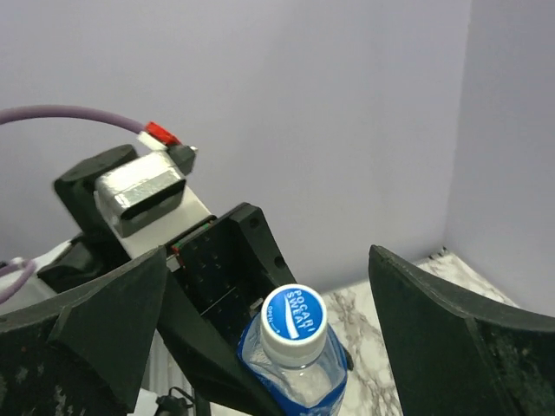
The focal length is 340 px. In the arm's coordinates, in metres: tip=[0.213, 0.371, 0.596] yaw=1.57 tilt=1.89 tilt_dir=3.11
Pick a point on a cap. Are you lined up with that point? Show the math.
Cap: pixel (293, 314)
Spot straight below the gripper: (272, 288)
Gap right in the image ≈ 0.009 m
Gap up in the image ≈ -0.012 m
Image right, in the arm's axes = (cos(yaw), sin(yaw)) = (cos(1.57), sin(1.57)) = (0.001, 1.000)
Image up, in the arm's axes = (-sin(yaw), cos(yaw)) = (-1.000, 0.001)
Move = gap right · image right + gap up · image up = 0.009 · (0.001, 1.000) + (-0.012) · (-1.000, 0.001) = (0.012, 0.009) m
Target = tip + move = (0.213, 0.371) + (0.012, 0.009) = (0.225, 0.380) m
Distance to move = √(0.012² + 0.009²) = 0.015 m
Lined up (within 0.02 m)? 0.015 < 0.02, so yes
